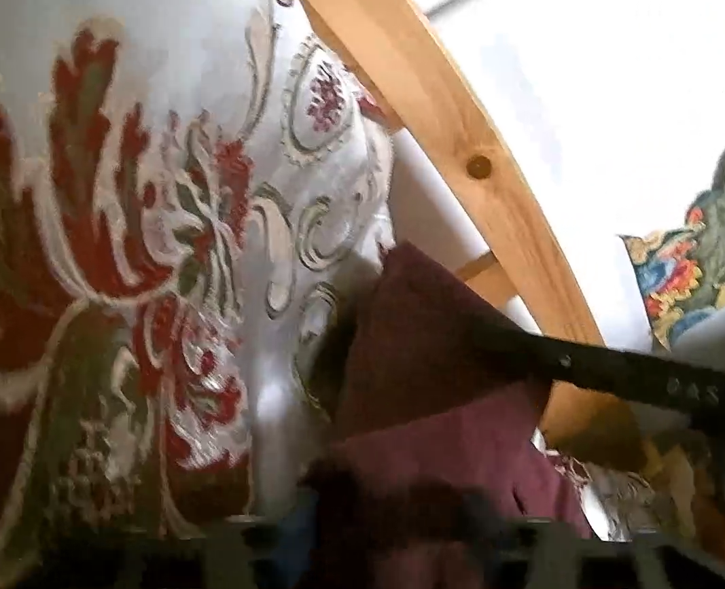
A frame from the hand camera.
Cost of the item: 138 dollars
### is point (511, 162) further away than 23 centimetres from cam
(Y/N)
Y

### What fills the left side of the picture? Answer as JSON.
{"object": "silvery fabric with a red, green and cream ornate pattern"}

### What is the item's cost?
The item costs 138 dollars.

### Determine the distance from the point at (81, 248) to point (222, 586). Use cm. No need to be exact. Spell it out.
Six centimetres

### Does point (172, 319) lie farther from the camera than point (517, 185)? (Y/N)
N

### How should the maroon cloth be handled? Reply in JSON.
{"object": "maroon cloth", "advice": "Pinch a fold or edge gently and lift slowly so it doesn't snag."}

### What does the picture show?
A close, tilted view of a maroon cloth near a black tool, with patterned fabric on the left and a curved wooden piece behind.

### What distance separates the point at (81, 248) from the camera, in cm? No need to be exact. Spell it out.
Eight centimetres

